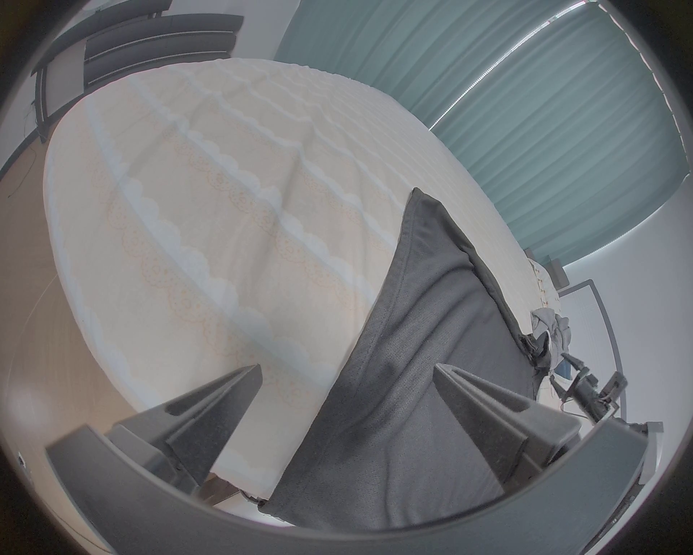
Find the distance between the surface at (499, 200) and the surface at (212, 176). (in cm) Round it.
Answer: 179 centimetres.
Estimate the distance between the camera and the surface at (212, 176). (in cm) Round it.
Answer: 12 centimetres.
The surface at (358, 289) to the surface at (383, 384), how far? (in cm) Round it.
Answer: 8 centimetres.
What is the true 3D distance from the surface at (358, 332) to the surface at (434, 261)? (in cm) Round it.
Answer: 14 centimetres.
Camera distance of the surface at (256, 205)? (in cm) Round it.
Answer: 13 centimetres.
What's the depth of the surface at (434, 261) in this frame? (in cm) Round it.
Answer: 22 centimetres.
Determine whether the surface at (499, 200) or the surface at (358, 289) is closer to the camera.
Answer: The surface at (358, 289).
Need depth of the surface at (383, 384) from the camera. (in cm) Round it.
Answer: 13 centimetres.
